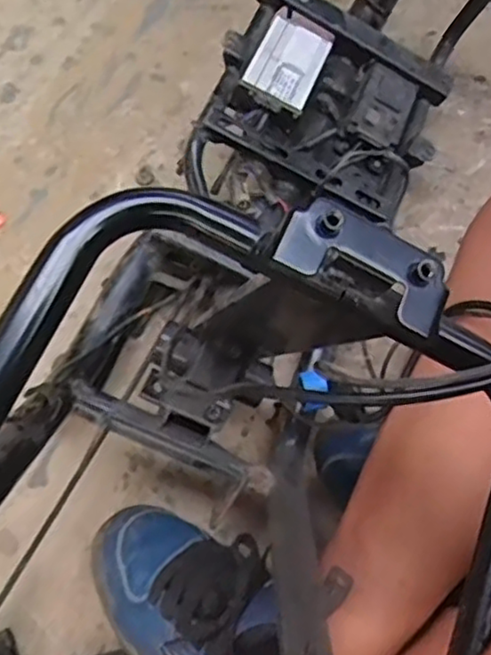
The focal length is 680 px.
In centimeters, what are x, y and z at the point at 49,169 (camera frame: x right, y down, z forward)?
(-21.8, -17.9, 77.6)

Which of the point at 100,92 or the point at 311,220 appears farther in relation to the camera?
the point at 100,92

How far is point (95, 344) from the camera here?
587 mm

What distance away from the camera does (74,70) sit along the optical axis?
82.5 centimetres

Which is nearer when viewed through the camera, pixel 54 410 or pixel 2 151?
pixel 54 410

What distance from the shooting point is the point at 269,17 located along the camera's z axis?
2.243 feet

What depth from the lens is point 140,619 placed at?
551 mm

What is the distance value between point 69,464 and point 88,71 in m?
0.458

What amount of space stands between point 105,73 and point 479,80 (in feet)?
1.508

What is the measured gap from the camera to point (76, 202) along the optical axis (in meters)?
0.759

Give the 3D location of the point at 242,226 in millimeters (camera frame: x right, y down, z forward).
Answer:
(-1, -40, 267)

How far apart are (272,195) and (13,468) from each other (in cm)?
33.7

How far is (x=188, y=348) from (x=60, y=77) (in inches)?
17.39

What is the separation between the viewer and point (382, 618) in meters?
0.466

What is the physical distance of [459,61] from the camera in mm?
796

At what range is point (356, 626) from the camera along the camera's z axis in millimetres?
476

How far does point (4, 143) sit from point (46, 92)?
0.265ft

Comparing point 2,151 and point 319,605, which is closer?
point 319,605

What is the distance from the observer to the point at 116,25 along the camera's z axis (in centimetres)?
83.2

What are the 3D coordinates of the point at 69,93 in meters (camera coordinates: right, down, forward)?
(-0.209, -0.280, 0.815)

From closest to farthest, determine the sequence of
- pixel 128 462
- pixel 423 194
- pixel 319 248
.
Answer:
pixel 319 248 → pixel 128 462 → pixel 423 194

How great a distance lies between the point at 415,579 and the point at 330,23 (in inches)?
21.28

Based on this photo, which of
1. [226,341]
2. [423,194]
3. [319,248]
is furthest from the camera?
[423,194]
